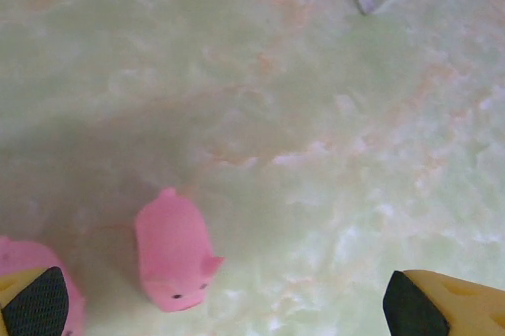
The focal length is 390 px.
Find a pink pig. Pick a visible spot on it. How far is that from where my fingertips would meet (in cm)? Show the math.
Where the fingertips would meet: pixel (227, 263), depth ≈ 9.5 cm
Pink pig: pixel (179, 265), depth ≈ 15.1 cm
Forward = object depth - fingertip depth = 15.1 - 9.5 = 5.6 cm
Right of the fingertips ≈ -1.8 cm
Down from the fingertips ≈ 1.8 cm
Total distance = √(forward² + right² + down²) = √(5.6² + (-1.8)² + 1.8²) = 6.2 cm
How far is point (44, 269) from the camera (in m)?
0.086
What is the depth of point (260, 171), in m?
0.205
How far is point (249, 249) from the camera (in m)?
0.189
